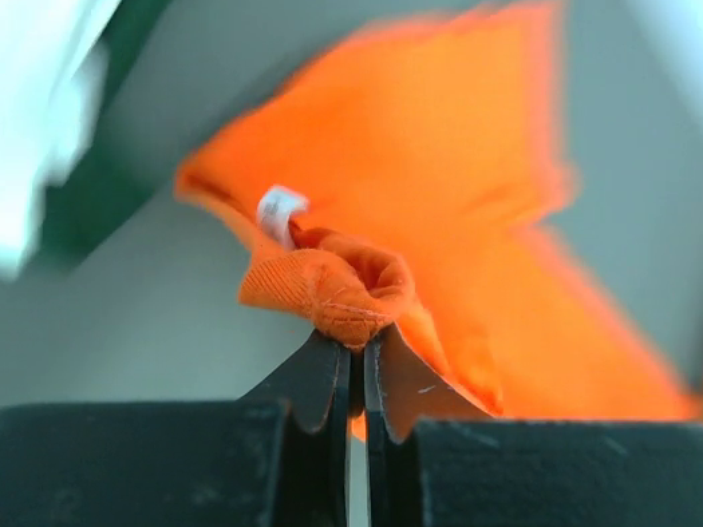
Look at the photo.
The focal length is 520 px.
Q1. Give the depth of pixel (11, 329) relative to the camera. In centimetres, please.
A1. 25.6 centimetres.

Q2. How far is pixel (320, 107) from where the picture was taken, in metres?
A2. Roughly 0.317 metres from the viewpoint.

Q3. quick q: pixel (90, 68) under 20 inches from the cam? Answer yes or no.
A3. Yes

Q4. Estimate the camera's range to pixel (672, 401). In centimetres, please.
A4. Approximately 60.4 centimetres.

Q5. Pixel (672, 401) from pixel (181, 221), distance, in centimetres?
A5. The distance is about 59.2 centimetres.

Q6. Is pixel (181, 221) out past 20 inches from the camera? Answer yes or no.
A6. No

